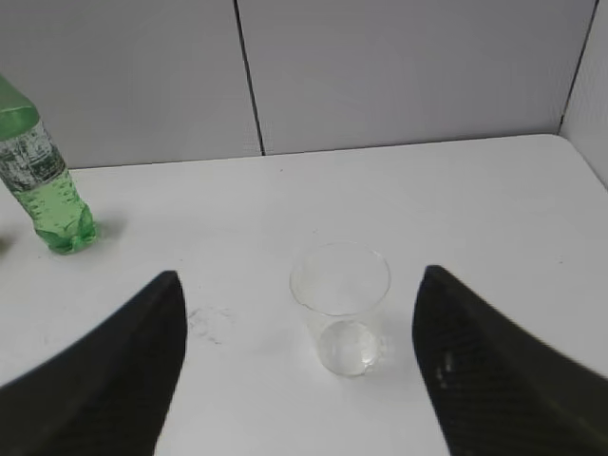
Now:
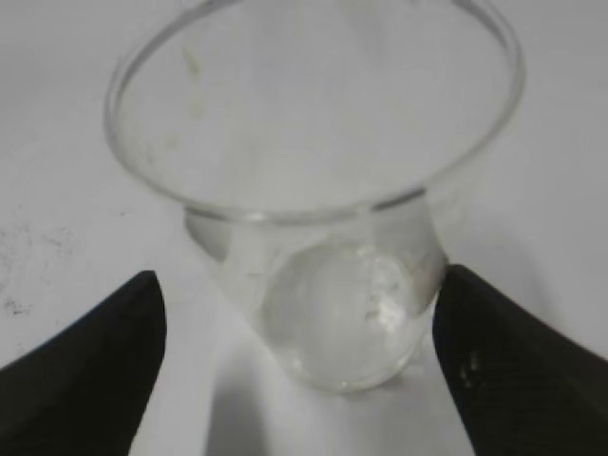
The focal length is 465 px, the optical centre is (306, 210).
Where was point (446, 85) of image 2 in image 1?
[400, 247]
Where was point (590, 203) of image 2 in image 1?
hidden
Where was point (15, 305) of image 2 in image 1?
[215, 340]
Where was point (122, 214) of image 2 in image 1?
[254, 303]
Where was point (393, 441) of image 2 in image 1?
[364, 391]
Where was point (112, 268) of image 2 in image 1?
[253, 327]
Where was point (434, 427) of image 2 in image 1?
[379, 387]
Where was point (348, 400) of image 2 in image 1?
[349, 378]
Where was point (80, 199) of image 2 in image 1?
[234, 295]
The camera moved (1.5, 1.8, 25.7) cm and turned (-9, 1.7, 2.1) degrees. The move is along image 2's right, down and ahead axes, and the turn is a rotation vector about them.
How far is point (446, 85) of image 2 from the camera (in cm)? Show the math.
Match in image 1: (400, 247)
Lens distortion: small
Corrected for the turn = (400, 247) rotated by (9, -1.7, -2.1) degrees = (386, 171)
Disparity in y = 171 - 85 = 86 px
Pixels from centre = 171 - 210 = -39 px
Depth = (focal length * move down - pixels from centre * move ahead) / disparity = (465 * 1.8 - (-39) * 25.7) / 86 = (837 - (-1002.3)) / 86 = 1839.3 / 86 = 21.4 cm
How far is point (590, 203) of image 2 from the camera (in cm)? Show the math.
Match in image 1: hidden, so can't triangulate
Depth ~ 16.8 cm
